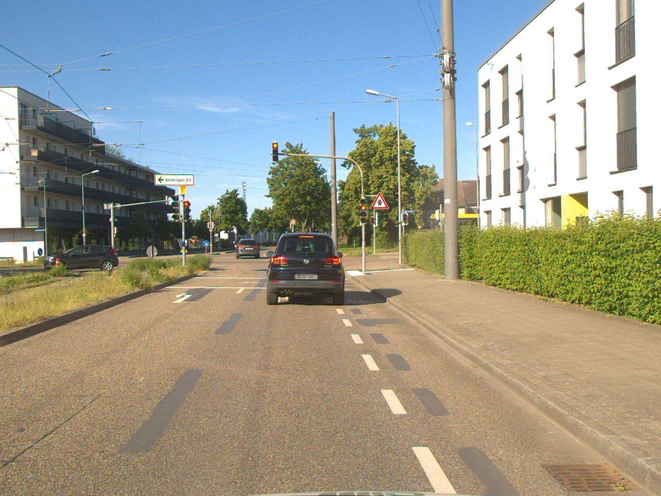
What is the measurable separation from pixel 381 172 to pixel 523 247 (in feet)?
147

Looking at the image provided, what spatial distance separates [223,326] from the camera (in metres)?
11.5

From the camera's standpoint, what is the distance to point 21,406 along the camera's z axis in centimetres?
614

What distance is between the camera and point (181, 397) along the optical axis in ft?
21.5

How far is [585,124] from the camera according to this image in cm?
2117

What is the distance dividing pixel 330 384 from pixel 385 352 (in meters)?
2.22

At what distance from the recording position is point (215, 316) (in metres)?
13.1

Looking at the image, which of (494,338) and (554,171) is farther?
(554,171)

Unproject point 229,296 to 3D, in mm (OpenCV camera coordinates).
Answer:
(-2714, 1229, 17985)

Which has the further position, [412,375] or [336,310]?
[336,310]

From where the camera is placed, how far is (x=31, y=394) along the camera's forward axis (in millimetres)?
6538

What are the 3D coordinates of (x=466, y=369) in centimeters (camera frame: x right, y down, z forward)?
(165, 141, 811)

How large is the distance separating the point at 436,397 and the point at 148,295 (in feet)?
42.1

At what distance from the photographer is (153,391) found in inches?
265

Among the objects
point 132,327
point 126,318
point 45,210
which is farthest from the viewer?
point 45,210

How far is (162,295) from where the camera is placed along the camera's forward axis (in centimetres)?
1805

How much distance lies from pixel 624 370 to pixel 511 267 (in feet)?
34.5

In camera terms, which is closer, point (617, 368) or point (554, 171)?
point (617, 368)

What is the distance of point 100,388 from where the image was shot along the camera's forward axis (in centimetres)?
692

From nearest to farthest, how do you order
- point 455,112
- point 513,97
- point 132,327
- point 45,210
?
point 132,327
point 455,112
point 513,97
point 45,210

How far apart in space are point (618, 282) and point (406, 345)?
428 centimetres

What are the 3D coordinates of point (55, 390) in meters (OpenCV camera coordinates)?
(-2.75, 1.36, 6.70)

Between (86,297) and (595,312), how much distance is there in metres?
10.8
